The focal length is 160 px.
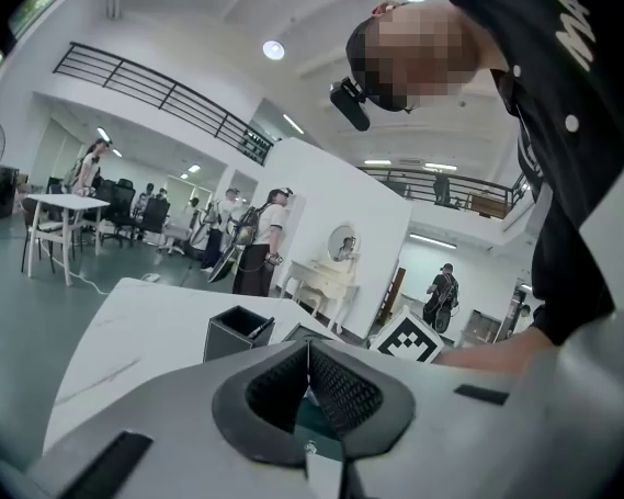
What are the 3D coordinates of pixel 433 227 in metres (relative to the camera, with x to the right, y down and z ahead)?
(2.760, -0.520, 3.301)

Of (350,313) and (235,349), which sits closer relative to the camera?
(235,349)

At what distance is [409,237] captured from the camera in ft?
13.79

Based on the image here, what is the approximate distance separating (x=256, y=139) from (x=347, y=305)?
17.041 ft

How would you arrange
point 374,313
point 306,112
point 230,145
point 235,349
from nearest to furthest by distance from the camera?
point 235,349 < point 374,313 < point 230,145 < point 306,112

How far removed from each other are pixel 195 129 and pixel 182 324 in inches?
172.16

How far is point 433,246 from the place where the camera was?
3.83 metres

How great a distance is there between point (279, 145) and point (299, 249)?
3139mm

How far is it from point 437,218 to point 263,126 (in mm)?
6580

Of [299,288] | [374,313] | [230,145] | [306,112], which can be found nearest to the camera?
[374,313]

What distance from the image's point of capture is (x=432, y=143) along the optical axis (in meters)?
4.62

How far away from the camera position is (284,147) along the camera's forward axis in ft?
12.77

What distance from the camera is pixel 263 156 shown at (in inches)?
188.97

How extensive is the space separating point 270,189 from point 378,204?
264.4 cm

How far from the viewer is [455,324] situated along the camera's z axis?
3.12 m

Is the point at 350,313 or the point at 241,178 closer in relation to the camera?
the point at 350,313

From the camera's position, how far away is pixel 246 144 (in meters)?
4.35

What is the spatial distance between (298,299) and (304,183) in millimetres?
2233

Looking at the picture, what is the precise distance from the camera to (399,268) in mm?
3263

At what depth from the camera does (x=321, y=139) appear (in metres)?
5.65

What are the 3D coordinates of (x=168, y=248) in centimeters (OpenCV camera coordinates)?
(-296.9, -5.4, 277.4)

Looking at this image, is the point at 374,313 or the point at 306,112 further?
the point at 306,112

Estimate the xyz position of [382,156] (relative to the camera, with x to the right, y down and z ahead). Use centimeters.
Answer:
(302.3, -402.7, 638.6)
